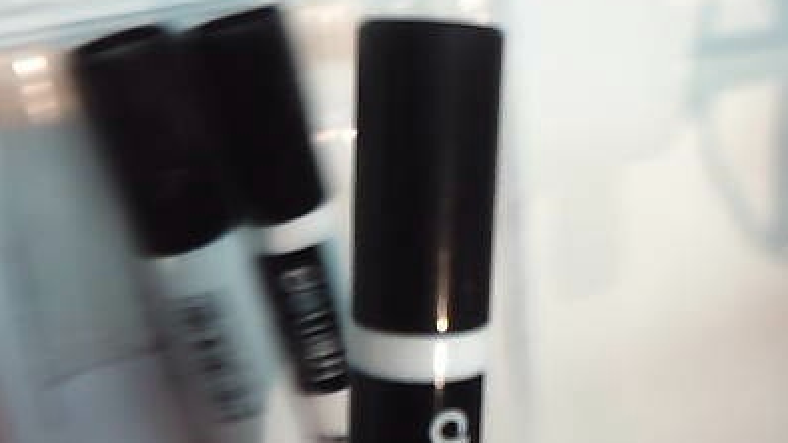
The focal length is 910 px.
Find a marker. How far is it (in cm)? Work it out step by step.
Position in the image: (426, 73)
Edge pixels: (351, 344), (487, 350)
Span in the image = √((487 − 351)² + (350 − 344)²) = 136 px
Actual span ≈ 1.3 cm
Depth = focal length × actual span / span in the image = 910 × 1.3 / 136 = 8.7 cm
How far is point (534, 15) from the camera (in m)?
0.184
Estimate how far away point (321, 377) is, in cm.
15.3
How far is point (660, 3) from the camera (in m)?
0.204
